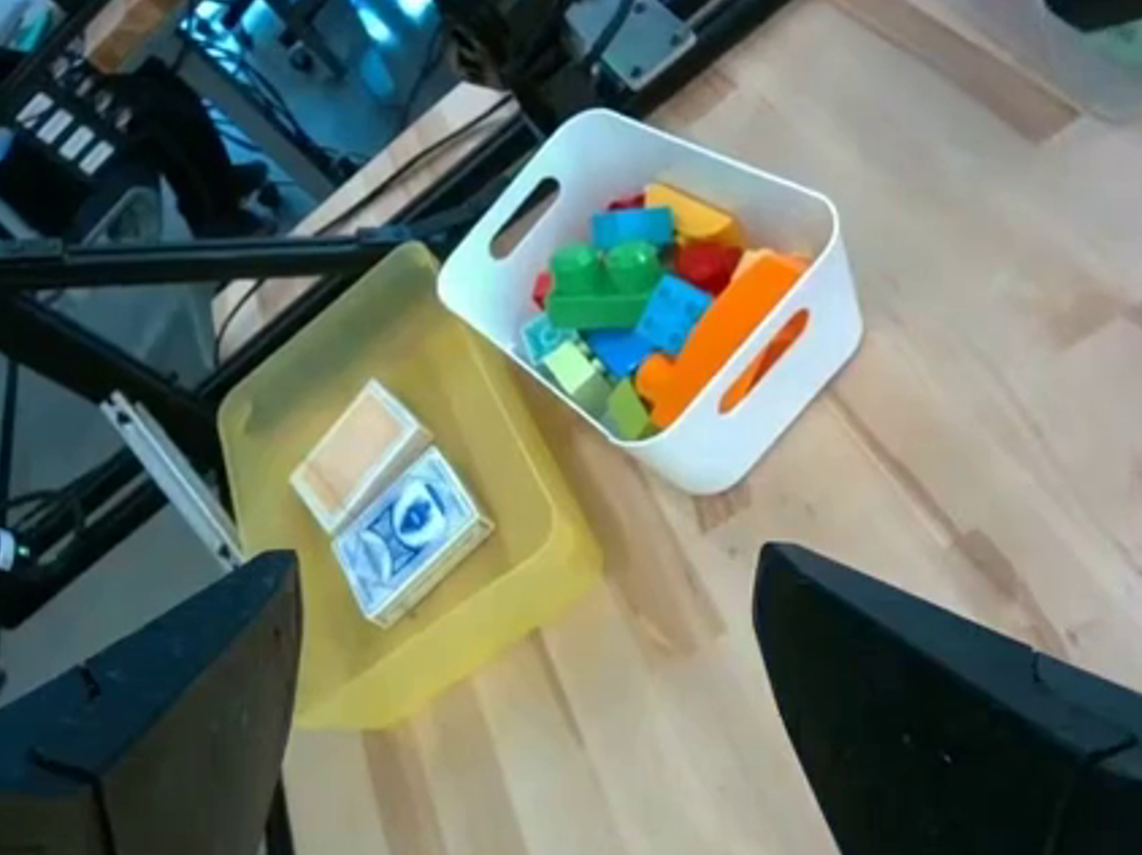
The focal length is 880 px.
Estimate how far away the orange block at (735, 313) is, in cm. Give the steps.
Real size ≈ 9.4 cm
Edge pixels: (650, 398), (792, 257)
Apparent size = √((792 - 650)² + (398 - 257)²) = 200 px
Distance from the camera = focal length · real size / apparent size = 880 · 9.4 / 200 = 41.4 cm
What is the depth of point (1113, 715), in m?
0.063
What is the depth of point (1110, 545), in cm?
33.0
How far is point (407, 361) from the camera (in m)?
0.602
